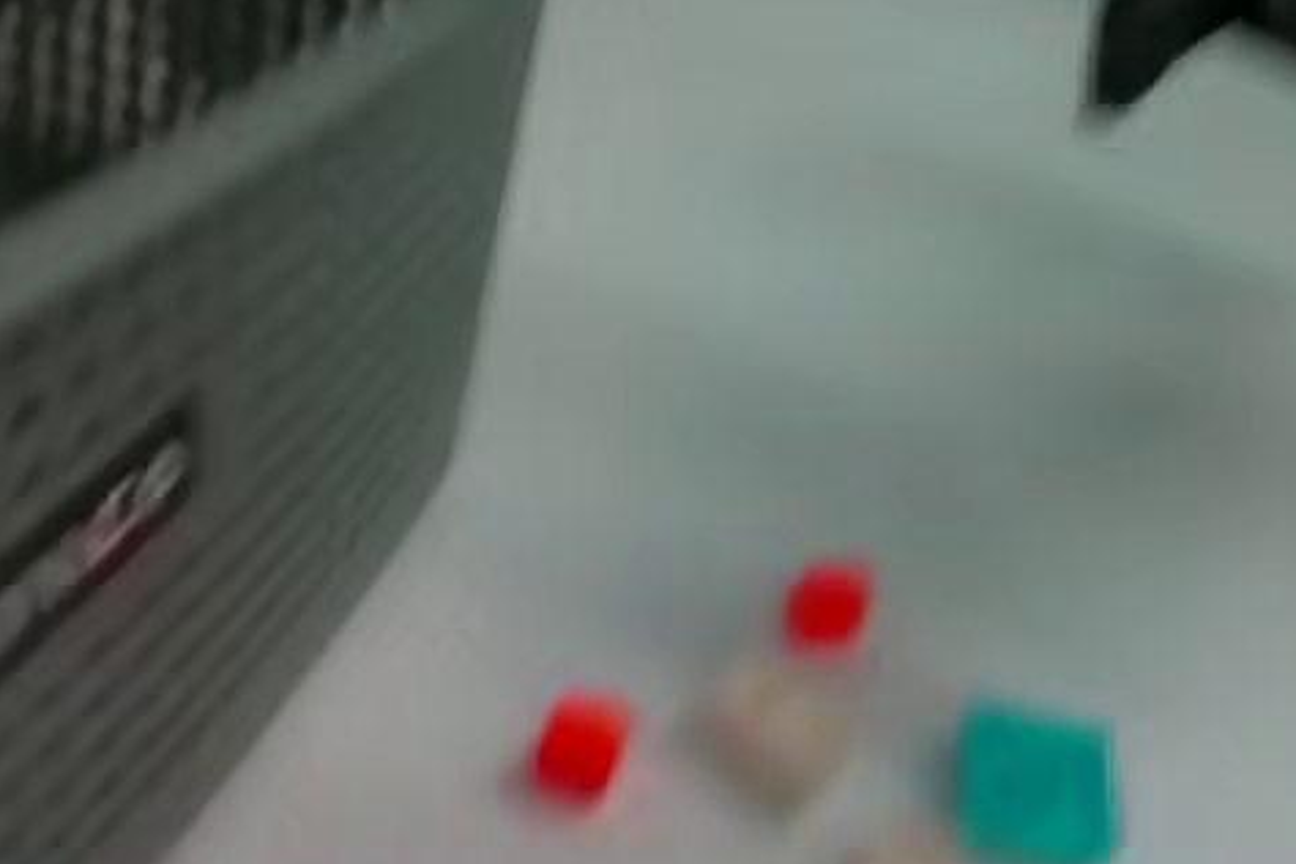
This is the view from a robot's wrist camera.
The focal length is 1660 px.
Prompt: The teal block: how wide? Measure in cm. A rough figure will do. Say it as you would aloud.
Response: three centimetres

